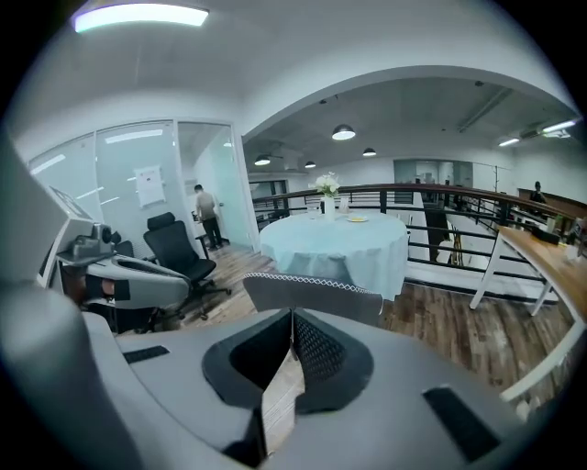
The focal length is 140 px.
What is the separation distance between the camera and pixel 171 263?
4.021ft

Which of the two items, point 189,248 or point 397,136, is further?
point 397,136

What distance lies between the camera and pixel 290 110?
4.895 feet

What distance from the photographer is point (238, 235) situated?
9.167 feet

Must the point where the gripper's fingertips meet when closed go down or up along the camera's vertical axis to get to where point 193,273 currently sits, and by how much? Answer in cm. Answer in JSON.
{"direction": "down", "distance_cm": 27.6}

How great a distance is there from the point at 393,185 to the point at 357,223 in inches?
30.00

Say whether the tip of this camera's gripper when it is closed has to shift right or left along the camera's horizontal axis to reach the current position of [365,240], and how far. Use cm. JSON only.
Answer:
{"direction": "right", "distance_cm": 34.0}

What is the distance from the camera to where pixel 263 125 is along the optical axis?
1.791 meters

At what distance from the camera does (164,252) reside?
120.3 cm

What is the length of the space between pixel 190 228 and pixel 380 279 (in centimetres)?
212.0

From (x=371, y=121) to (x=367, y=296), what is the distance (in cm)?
566.8

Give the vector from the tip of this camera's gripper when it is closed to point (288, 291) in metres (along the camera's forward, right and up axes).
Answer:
(0.196, -0.005, -0.062)

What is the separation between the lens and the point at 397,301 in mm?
1044

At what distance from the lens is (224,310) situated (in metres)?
1.263

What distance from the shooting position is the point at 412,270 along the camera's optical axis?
123.6 cm

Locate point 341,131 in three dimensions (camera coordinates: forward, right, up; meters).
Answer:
(2.446, 1.025, 2.319)

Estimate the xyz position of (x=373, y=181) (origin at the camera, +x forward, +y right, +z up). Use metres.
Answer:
(5.253, 3.448, 2.539)

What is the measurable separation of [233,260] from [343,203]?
209.7cm

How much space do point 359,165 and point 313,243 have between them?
20.887ft

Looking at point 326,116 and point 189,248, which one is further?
point 326,116

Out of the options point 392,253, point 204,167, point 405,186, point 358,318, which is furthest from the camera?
point 204,167

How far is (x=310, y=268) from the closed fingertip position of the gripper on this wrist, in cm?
49.1

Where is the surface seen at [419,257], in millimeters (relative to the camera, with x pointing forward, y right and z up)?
(1214, 1381, -189)

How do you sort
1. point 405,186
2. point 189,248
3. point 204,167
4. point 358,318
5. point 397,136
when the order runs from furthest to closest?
point 397,136 > point 204,167 > point 189,248 > point 405,186 > point 358,318

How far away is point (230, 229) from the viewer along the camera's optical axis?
2.909 metres

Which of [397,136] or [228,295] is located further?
[397,136]

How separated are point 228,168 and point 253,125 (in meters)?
0.863
